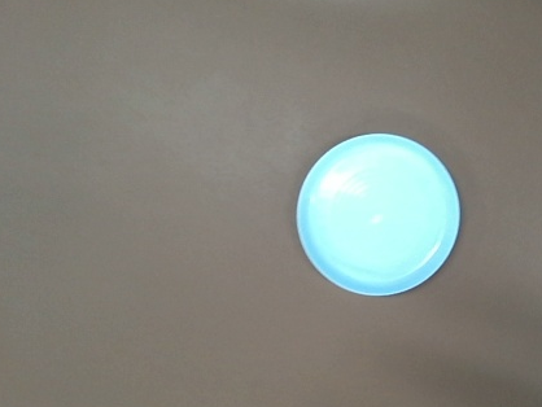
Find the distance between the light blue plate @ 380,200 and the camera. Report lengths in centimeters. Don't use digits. fifty-nine centimetres
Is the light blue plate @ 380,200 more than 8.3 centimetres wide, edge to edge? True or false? true
